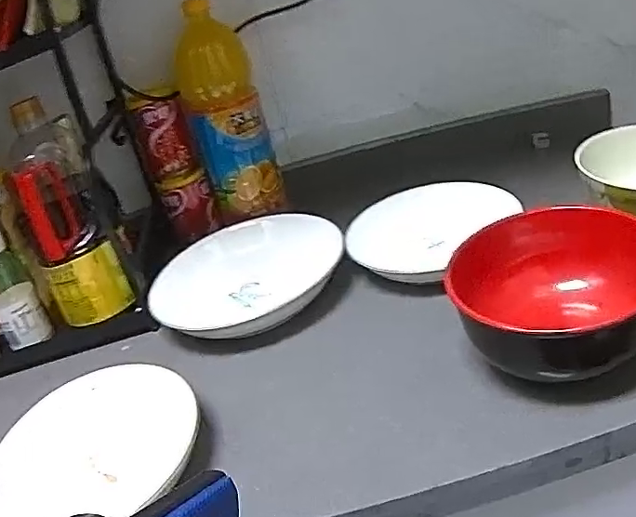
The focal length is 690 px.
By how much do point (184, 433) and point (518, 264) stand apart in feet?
0.941

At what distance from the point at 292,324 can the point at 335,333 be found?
49 millimetres

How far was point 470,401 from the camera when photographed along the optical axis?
47.4 centimetres

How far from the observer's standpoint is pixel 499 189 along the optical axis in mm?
674

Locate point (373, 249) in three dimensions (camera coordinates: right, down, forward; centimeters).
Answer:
(5.3, -0.9, 66.6)

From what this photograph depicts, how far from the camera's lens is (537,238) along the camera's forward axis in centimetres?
52.0

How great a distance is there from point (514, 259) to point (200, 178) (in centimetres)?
39.4

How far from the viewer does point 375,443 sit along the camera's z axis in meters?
0.468

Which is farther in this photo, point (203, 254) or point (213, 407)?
point (203, 254)

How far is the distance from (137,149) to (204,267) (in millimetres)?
174

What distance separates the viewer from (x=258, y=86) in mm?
797

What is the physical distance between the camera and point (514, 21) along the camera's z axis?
0.774 metres

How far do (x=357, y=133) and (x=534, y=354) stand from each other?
0.468 metres

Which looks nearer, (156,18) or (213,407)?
(213,407)

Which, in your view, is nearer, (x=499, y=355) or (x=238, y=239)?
(x=499, y=355)

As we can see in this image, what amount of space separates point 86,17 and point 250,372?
435 mm

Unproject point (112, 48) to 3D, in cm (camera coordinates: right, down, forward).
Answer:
(-24.8, -24.4, 76.3)

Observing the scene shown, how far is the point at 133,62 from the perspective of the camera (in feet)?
2.539

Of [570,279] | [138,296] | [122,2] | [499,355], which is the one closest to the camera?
[499,355]

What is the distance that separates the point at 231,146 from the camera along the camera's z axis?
73.1cm

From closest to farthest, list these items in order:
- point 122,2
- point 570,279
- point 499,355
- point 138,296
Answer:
point 499,355, point 570,279, point 138,296, point 122,2

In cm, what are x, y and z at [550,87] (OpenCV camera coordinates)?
(28.3, -21.8, 81.0)

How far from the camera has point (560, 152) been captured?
2.587 feet
